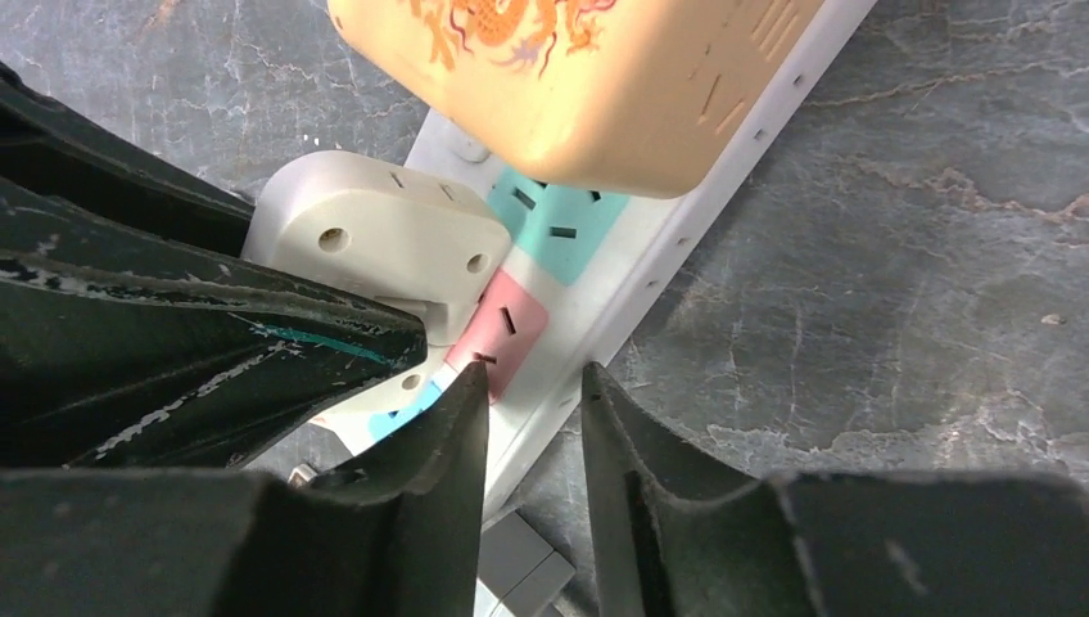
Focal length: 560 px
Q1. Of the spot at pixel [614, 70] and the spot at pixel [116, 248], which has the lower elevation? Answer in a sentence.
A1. It's the spot at pixel [614, 70].

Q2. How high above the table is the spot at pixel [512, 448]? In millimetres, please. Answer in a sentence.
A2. It's 30 millimeters up.

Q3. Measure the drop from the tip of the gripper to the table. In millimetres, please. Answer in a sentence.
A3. The drop is 26 millimeters.

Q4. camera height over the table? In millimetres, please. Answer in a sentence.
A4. It's 150 millimeters up.

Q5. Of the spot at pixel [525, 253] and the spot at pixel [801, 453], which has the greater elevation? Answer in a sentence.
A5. The spot at pixel [525, 253] is higher.

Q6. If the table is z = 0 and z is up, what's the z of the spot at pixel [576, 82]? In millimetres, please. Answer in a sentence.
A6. Its height is 87 millimeters.

